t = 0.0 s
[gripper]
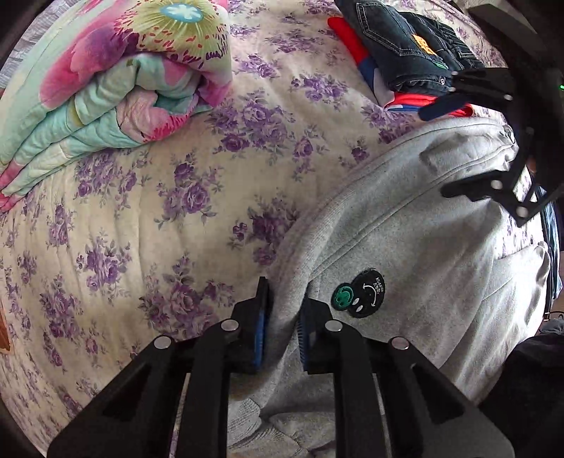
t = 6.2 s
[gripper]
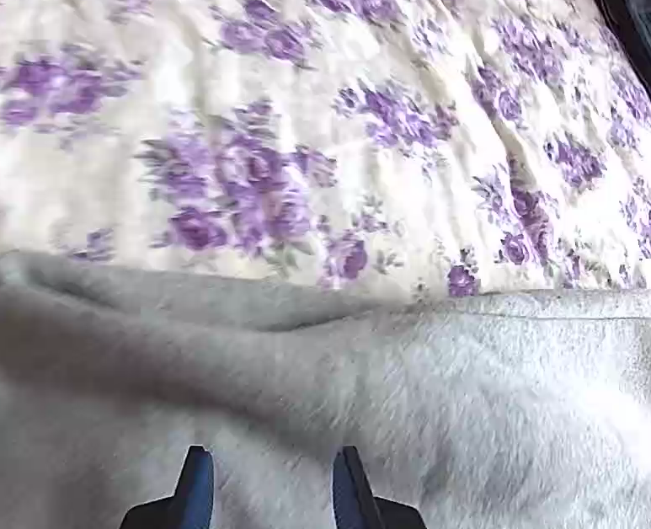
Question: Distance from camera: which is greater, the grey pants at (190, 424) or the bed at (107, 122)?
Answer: The bed.

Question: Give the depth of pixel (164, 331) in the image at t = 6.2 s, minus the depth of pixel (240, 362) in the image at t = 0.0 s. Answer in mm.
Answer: 99 millimetres.

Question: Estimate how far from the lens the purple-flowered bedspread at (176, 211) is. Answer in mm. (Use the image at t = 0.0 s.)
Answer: Around 146 millimetres.

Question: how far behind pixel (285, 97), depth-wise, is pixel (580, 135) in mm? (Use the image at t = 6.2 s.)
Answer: Around 110 millimetres.

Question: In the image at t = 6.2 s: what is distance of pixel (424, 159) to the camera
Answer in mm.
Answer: Around 242 millimetres.

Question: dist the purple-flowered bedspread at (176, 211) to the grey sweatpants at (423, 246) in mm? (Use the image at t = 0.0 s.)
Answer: Around 229 millimetres.

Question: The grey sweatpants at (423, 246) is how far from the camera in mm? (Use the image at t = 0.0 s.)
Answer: Around 189 millimetres.

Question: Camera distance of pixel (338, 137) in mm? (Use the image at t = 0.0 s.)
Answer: Around 182 millimetres.

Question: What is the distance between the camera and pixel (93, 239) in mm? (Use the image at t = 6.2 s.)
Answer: Around 166 millimetres.

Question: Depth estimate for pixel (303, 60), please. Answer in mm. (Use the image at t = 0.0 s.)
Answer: Around 193 millimetres.

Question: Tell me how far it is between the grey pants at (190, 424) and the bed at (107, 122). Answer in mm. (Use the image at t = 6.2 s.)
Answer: Around 117 millimetres.

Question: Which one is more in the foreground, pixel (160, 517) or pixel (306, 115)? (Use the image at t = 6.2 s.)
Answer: Pixel (160, 517).

